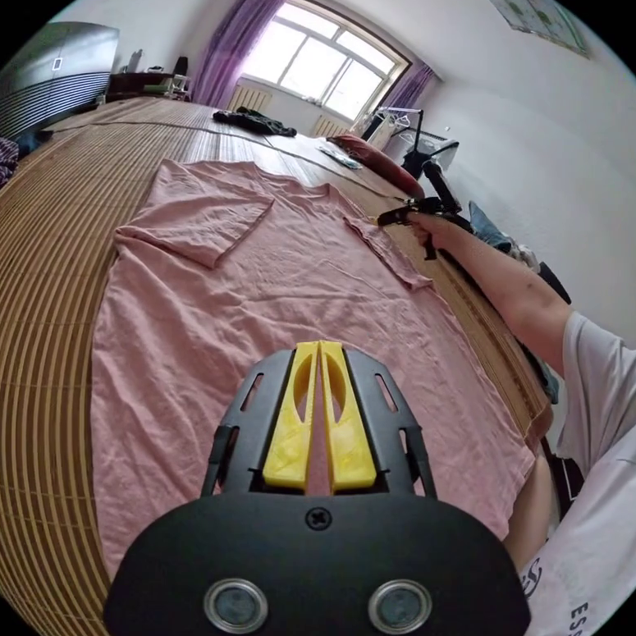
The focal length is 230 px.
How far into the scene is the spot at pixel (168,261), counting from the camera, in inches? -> 17.9 inches
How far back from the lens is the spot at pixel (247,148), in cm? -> 123.1 centimetres
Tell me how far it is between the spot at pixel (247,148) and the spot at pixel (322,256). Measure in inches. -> 42.7 inches
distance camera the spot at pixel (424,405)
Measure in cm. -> 59.1 centimetres
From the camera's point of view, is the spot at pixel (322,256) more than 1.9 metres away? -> no
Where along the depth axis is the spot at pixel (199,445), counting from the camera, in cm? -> 28.7 centimetres
